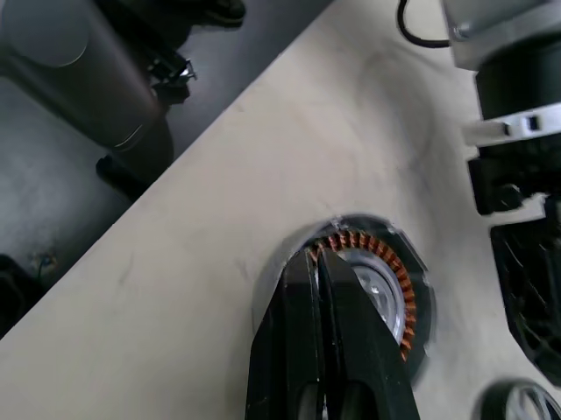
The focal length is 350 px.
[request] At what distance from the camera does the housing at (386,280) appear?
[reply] About 5.8 inches.
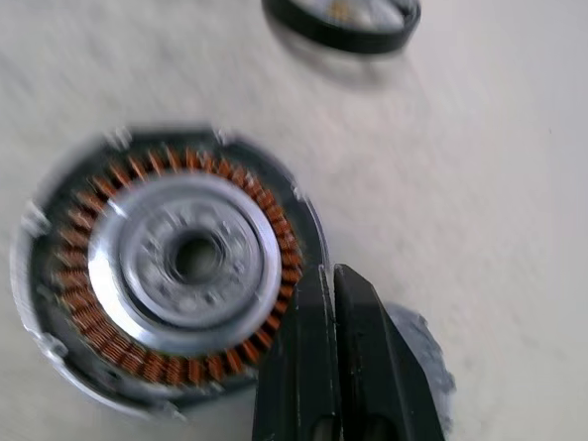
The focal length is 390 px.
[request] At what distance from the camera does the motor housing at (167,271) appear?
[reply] About 4.5 inches.
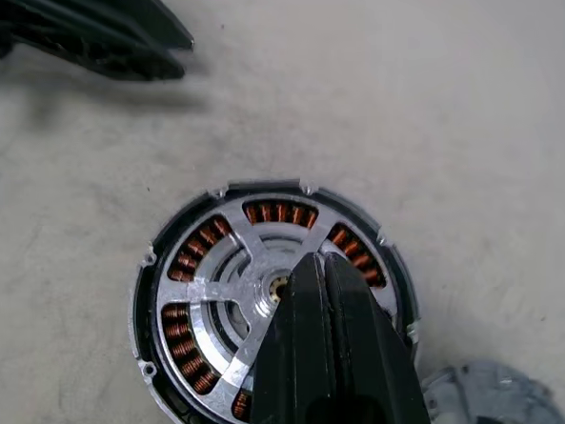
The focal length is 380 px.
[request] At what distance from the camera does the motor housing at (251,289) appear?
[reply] About 4.3 inches.
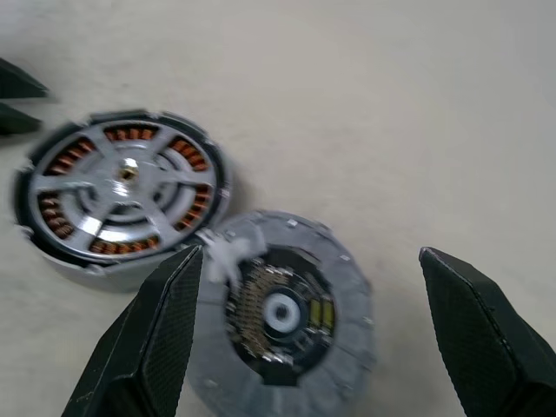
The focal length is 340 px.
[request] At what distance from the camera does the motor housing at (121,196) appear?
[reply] About 6.3 inches.
